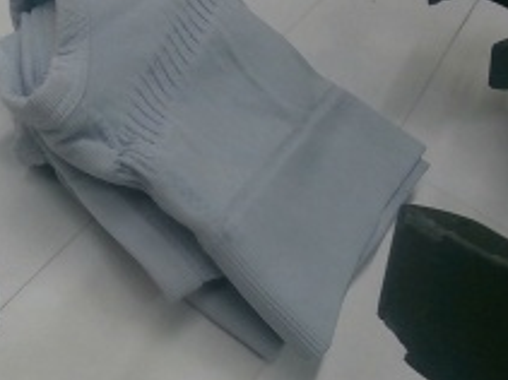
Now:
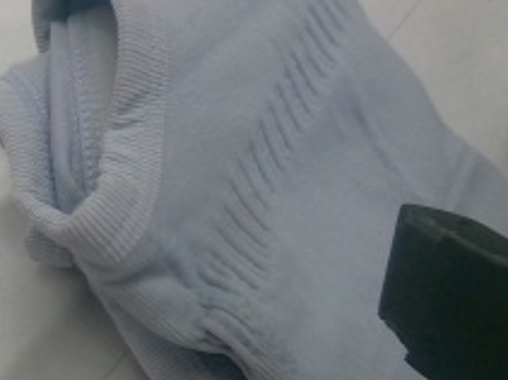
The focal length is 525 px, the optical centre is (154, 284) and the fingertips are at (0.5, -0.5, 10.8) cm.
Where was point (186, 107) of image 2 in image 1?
[104, 45]
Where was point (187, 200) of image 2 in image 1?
[106, 95]
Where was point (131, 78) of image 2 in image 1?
[66, 26]
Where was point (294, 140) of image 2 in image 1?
[184, 69]
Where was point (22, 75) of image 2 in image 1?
[5, 40]
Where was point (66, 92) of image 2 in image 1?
[30, 44]
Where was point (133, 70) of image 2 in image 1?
[67, 22]
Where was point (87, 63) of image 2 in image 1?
[42, 27]
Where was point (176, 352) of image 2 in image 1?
[113, 200]
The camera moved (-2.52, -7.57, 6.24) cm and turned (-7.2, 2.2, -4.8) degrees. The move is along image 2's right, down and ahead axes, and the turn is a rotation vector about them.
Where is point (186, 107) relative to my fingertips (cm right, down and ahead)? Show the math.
Match in image 1: (104, 45)
Lens distortion: small
With the camera's turn undone = (104, 45) rotated by (7.2, -2.2, 4.8) degrees = (104, -46)
Parallax in y = -46 − 107 = -153 px
Pixels from centre = -46 − 284 = -330 px
Depth = (focal length × move down − pixels from centre × move ahead) ÷ parallax = (525 × (-7.57) − (-330) × 6.24) ÷ (-153) = (-3974.25 − (-2059.2)) ÷ (-153) = -1915.05 ÷ (-153) = 12.5 cm
Right of the camera = (x − centre x) × depth ÷ focal length = (186 − 154) × 12.5 ÷ 525 = 0.8 cm
Down from the camera = (y − centre y) × depth ÷ focal length = (107 − 284) × 12.5 ÷ 525 = -4.2 cm
Offset = (right, down, depth) − fingertips = (0.8, -4.2, 12.5) − (0.5, -0.5, 10.8) = (0.3, -3.7, 1.7) cm
Between the fingers? no
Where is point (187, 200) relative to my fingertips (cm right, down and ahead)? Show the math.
Match in image 1: (106, 95)
Lens distortion: small
With the camera's turn undone = (106, 95) rotated by (7.2, -2.2, 4.8) degrees = (102, 11)
Parallax in y = 11 − 200 = -189 px
Pixels from centre = 11 − 284 = -273 px
Depth = (focal length × move down − pixels from centre × move ahead) ÷ parallax = (525 × (-7.57) − (-273) × 6.24) ÷ (-189) = (-3974.25 − (-1703.52)) ÷ (-189) = -2270.73 ÷ (-189) = 12.0 cm
Right of the camera = (x − centre x) × depth ÷ focal length = (187 − 154) × 12.0 ÷ 525 = 0.8 cm
Down from the camera = (y − centre y) × depth ÷ focal length = (200 − 284) × 12.0 ÷ 525 = -1.9 cm
Offset = (right, down, depth) − fingertips = (0.8, -1.9, 12.0) − (0.5, -0.5, 10.8) = (0.3, -1.4, 1.2) cm
Between the fingers? no
